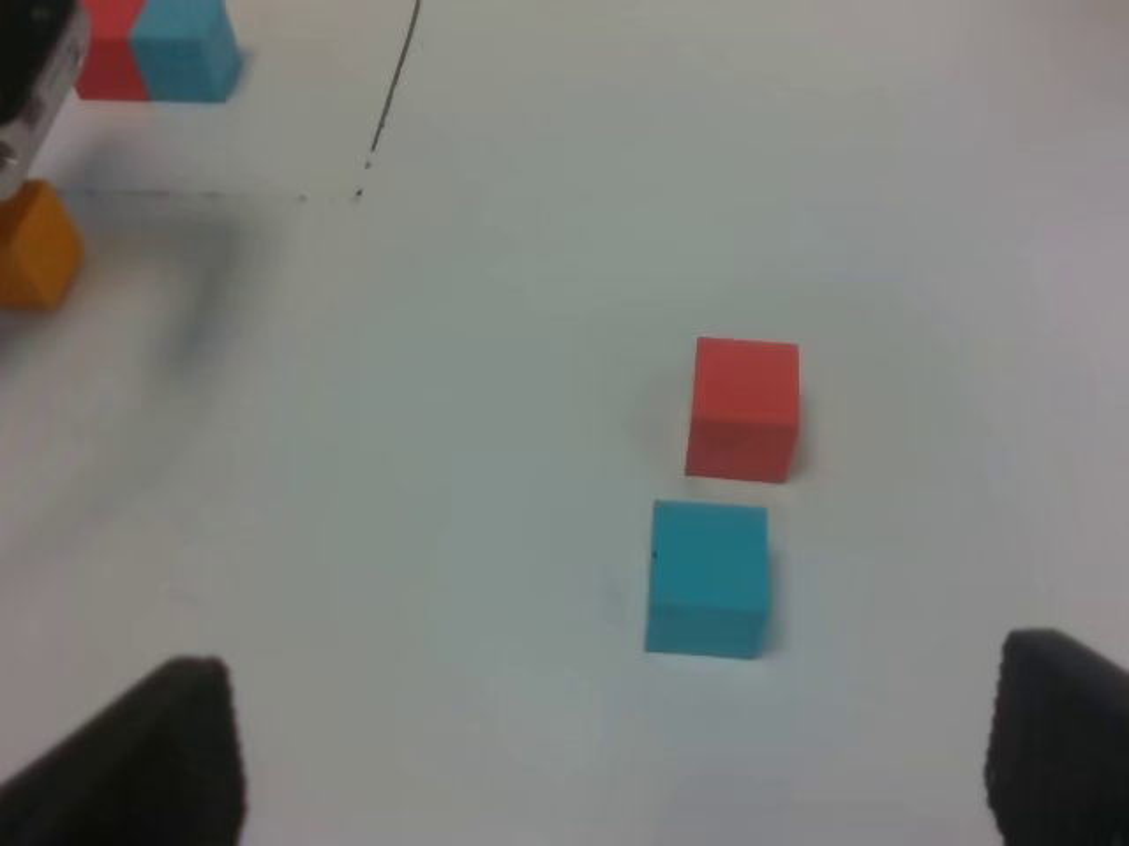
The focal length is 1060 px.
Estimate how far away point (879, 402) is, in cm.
43.7
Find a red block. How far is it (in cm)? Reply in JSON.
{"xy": [743, 409], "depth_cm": 38.5}
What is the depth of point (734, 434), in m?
0.39
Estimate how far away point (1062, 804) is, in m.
0.10
